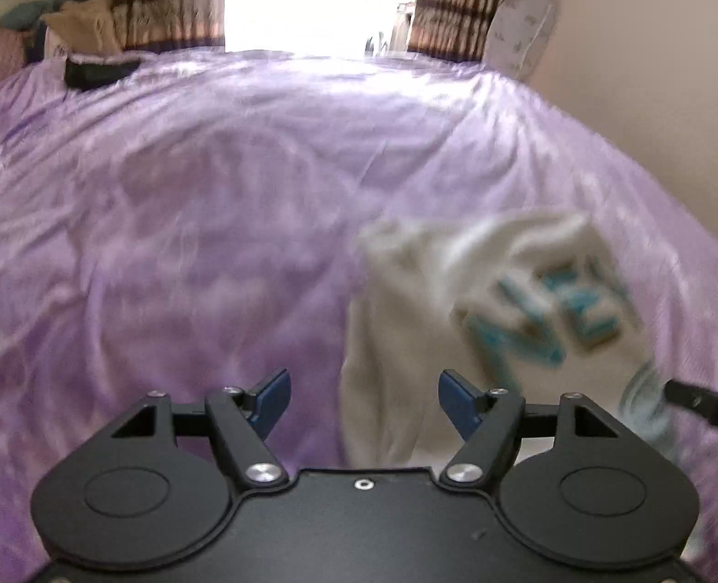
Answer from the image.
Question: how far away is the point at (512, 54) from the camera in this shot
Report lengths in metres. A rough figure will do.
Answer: 1.42 m

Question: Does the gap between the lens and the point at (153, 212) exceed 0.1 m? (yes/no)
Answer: yes

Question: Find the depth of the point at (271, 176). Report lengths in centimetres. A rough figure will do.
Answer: 31 cm

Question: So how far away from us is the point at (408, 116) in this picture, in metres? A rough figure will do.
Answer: 0.51 m

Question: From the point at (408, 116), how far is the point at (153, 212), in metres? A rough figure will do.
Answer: 0.42 m

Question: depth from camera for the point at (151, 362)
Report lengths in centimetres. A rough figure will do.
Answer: 16 cm

